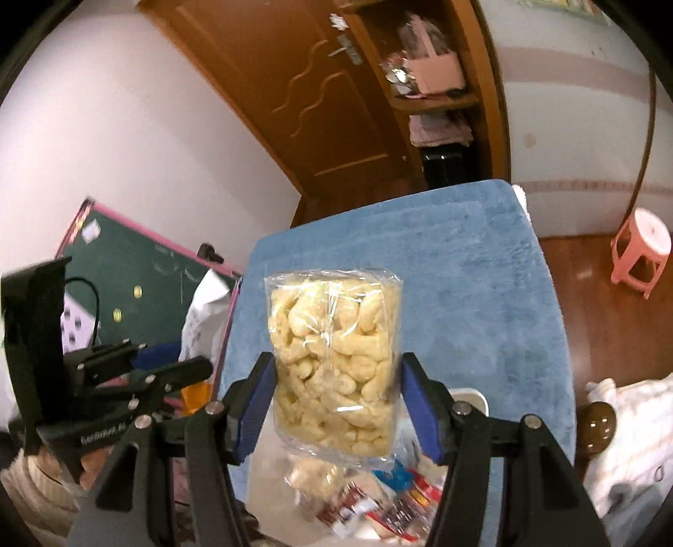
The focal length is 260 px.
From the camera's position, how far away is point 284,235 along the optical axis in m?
0.683

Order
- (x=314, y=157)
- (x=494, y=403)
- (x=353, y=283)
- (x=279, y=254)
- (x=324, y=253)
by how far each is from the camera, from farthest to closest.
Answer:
1. (x=314, y=157)
2. (x=279, y=254)
3. (x=324, y=253)
4. (x=494, y=403)
5. (x=353, y=283)

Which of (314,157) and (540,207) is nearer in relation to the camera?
(540,207)

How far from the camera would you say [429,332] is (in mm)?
383

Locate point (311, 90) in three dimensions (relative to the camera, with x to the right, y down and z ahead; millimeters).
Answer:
(-141, -1104, 1101)

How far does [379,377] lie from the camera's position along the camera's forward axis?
10.2cm

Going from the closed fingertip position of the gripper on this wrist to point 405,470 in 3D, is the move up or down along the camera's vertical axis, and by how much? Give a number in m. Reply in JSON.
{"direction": "down", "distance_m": 0.183}

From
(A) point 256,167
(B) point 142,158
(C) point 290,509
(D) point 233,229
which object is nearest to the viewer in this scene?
(C) point 290,509

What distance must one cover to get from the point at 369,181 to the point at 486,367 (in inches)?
62.36

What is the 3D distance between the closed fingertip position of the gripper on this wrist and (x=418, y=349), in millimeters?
285

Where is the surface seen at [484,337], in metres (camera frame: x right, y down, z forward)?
(0.220, 0.071, 0.335)

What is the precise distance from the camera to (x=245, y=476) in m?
0.394

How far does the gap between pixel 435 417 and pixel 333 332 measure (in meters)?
0.054

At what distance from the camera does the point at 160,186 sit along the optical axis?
876mm

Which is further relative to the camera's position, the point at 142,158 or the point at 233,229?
the point at 233,229

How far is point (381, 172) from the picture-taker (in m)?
1.568

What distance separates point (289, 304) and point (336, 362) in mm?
34

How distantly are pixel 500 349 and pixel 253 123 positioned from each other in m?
1.710

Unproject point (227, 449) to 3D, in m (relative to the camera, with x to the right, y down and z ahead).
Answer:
(-0.033, 0.048, 0.061)

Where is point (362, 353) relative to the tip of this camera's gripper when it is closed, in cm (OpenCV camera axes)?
(0.9, -1.0, -2.6)

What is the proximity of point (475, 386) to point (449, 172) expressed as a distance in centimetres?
102.3

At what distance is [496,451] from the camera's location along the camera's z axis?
0.201 ft

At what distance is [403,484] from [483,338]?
0.235 meters

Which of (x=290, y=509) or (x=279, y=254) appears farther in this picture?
(x=279, y=254)

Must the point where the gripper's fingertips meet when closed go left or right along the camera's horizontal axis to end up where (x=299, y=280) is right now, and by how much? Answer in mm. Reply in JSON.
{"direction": "left", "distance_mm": 18}

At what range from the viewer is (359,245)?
0.535 m

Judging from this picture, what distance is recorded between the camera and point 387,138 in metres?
1.339
